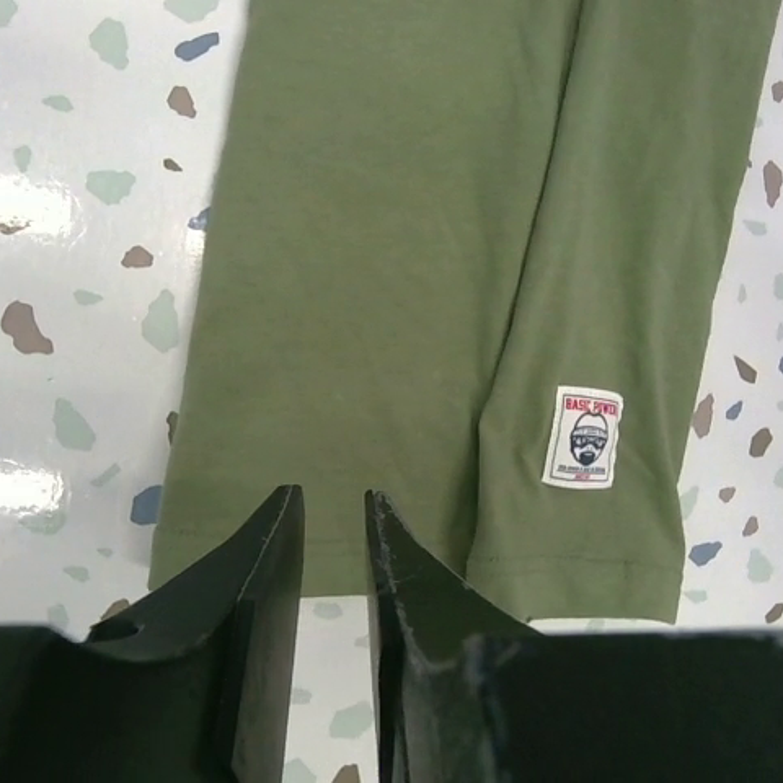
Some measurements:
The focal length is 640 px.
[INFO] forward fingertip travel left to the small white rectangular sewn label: 80 millimetres
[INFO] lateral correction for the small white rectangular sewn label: right
